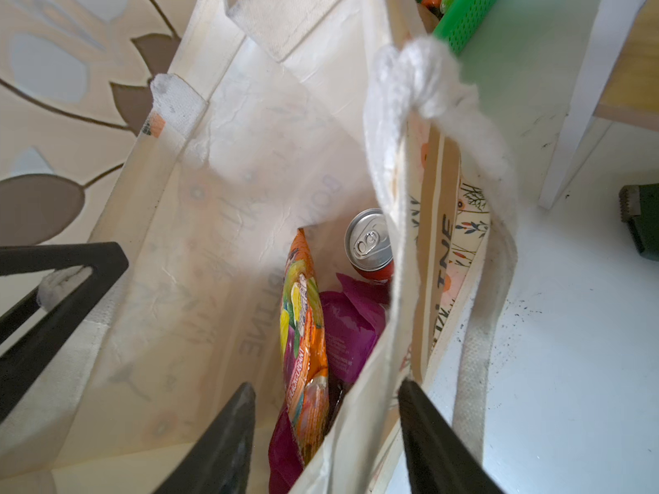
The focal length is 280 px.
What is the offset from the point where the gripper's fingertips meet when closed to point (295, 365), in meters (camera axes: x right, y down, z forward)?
(-0.023, 0.033, 0.108)

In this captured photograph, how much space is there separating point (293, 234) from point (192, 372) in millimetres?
149

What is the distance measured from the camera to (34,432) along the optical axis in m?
0.15

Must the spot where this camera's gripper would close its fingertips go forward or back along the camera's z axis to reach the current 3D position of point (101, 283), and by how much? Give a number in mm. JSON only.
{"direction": "forward", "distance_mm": 47}

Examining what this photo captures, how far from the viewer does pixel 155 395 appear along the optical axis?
20.7cm

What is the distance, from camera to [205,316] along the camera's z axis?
243 mm

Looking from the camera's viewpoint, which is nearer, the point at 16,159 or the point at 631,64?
the point at 631,64

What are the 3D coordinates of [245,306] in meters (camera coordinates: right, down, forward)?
(-0.085, 0.056, 0.280)

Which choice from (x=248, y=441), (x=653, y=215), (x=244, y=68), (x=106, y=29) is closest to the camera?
(x=248, y=441)

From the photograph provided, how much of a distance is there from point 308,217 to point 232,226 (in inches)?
3.15

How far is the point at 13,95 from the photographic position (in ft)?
0.93

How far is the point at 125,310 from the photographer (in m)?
0.19

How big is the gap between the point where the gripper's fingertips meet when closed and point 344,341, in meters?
0.13

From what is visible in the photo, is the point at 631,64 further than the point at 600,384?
No

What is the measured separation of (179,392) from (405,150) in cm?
24.5

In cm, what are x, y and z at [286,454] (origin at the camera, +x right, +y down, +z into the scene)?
(-3.6, 16.5, 23.9)

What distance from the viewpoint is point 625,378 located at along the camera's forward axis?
0.747 feet

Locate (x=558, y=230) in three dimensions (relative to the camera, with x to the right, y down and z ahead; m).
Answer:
(0.223, -0.015, 0.271)

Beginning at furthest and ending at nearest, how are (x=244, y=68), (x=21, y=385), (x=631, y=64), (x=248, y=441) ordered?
(x=244, y=68) > (x=631, y=64) > (x=21, y=385) > (x=248, y=441)

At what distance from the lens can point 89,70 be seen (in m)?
0.31

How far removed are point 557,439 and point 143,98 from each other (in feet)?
1.85

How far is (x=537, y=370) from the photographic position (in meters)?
0.26

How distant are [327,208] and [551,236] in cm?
22.3

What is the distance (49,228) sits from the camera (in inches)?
14.08

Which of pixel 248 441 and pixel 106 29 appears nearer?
pixel 248 441

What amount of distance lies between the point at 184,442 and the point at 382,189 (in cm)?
26.0

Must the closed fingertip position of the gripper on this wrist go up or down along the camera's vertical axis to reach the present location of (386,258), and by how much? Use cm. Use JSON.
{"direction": "up", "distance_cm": 3.9}
